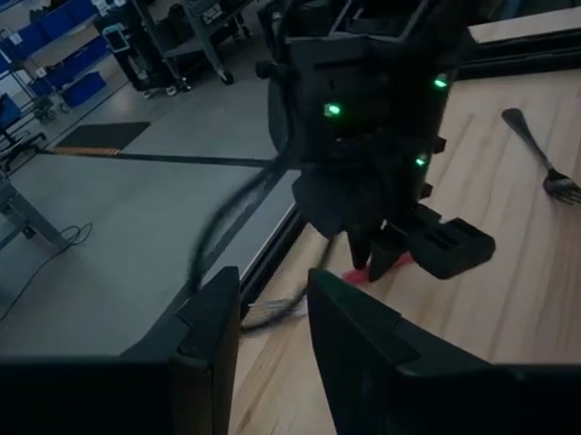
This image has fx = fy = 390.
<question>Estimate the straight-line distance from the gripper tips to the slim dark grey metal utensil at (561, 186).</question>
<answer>Approximately 39.9 centimeters</answer>
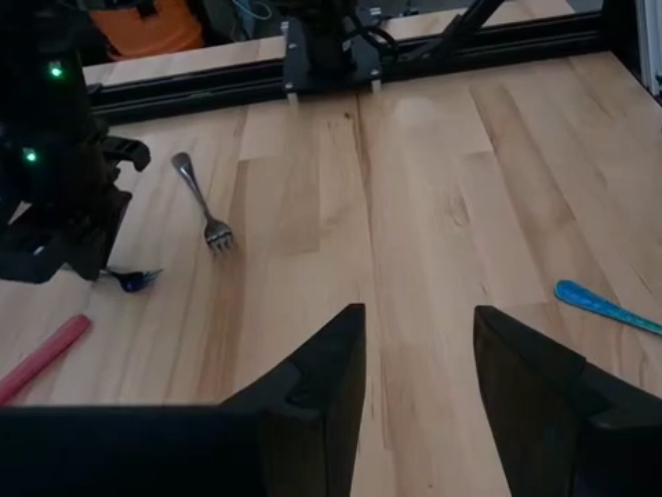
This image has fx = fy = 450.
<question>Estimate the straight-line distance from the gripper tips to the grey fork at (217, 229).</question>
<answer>Approximately 36.6 centimeters</answer>
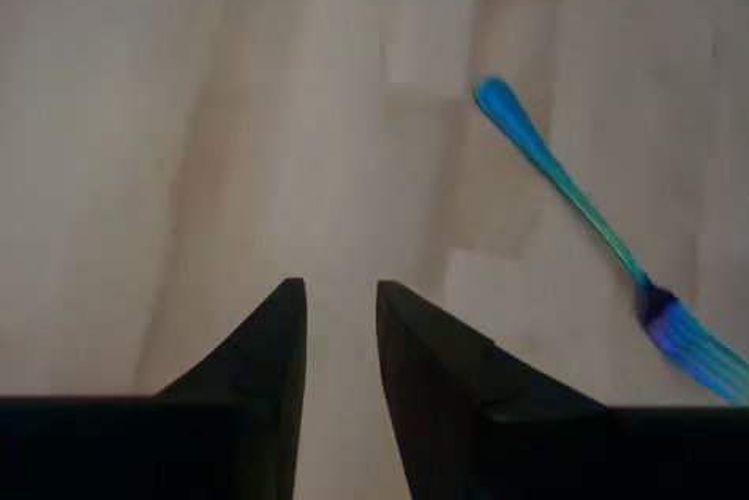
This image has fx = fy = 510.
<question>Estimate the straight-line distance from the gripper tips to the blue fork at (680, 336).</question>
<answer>Approximately 24.5 centimeters</answer>
